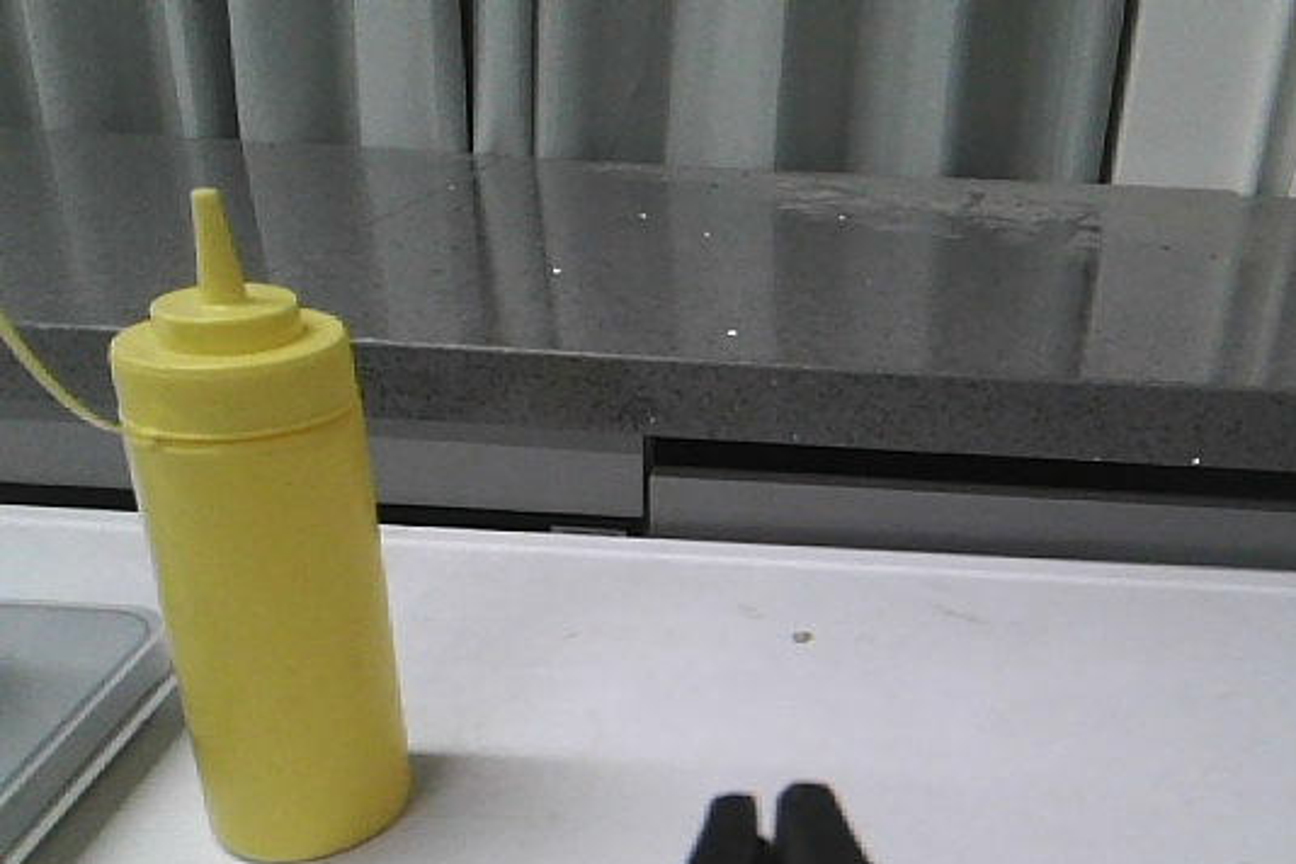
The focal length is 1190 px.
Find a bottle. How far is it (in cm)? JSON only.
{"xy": [239, 399], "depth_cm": 30.2}
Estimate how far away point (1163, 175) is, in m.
1.086
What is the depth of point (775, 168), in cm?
112.1
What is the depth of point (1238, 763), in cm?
44.0
